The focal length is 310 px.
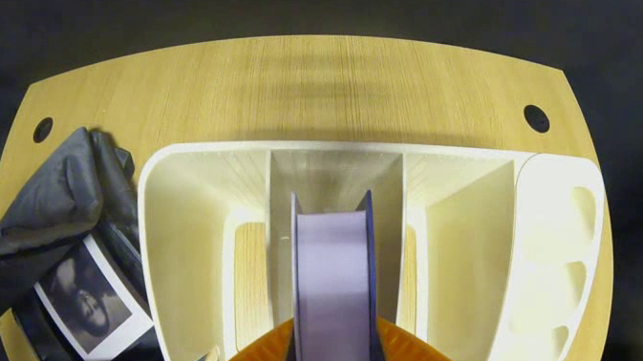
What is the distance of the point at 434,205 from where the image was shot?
31.0cm

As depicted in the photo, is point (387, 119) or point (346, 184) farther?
point (387, 119)

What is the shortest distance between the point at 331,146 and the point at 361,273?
0.081 m

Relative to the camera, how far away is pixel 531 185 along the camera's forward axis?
0.179 m

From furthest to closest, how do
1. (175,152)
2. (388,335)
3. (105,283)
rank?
(105,283), (175,152), (388,335)

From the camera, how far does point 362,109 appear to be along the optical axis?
392 millimetres

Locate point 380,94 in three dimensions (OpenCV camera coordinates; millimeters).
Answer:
(81, -136, 401)

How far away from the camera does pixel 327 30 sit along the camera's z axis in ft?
1.386

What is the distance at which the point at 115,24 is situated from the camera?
1.097ft

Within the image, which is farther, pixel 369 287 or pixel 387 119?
pixel 387 119

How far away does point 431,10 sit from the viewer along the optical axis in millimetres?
348

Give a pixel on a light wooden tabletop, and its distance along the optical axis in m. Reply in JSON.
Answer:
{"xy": [322, 87], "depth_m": 0.404}

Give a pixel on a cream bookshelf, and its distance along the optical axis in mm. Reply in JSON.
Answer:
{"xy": [188, 230], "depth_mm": 240}

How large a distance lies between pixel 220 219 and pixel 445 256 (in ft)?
0.790

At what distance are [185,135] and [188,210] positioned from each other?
0.190 metres

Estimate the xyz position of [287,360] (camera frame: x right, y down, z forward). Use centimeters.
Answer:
(-1.4, 8.0, 10.1)

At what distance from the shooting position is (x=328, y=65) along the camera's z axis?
16.44 inches

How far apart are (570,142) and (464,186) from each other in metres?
0.341

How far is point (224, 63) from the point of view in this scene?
425 mm
